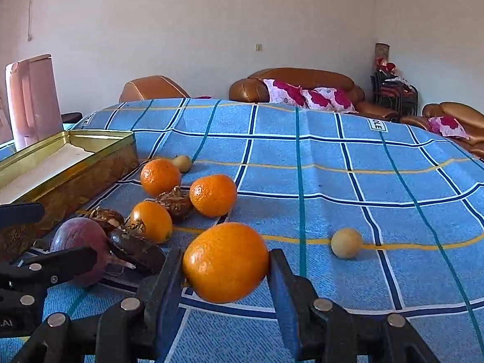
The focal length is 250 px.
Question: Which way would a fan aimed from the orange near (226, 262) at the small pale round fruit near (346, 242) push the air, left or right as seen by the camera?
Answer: right

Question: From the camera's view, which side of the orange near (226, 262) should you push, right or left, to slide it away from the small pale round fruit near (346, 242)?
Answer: right

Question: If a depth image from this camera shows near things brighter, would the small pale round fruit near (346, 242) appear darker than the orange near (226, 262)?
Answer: yes

